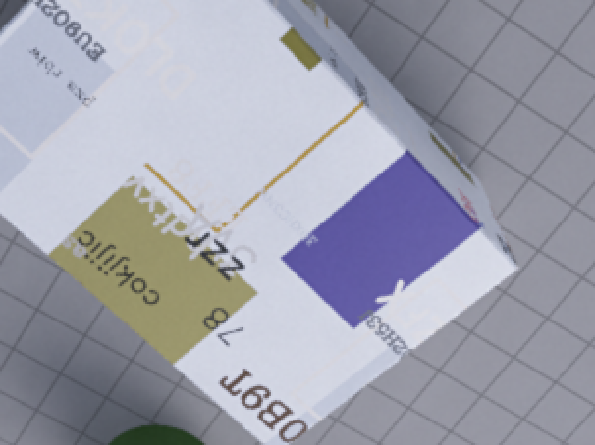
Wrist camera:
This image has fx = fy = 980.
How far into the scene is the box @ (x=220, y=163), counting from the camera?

238 mm

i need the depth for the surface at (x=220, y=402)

265 mm

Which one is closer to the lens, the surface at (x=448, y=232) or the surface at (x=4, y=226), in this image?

the surface at (x=448, y=232)

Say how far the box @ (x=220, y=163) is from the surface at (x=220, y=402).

69 mm

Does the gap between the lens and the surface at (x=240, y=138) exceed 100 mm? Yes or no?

yes

